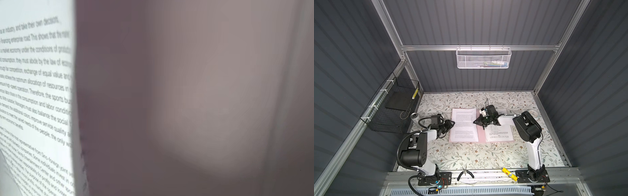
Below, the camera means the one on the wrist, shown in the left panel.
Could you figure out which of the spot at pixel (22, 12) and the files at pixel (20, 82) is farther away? files at pixel (20, 82)
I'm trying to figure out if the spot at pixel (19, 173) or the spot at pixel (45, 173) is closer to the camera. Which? spot at pixel (45, 173)
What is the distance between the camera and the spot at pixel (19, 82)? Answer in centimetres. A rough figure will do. 12
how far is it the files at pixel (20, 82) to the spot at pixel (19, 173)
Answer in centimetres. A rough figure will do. 8
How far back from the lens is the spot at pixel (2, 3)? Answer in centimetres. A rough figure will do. 10
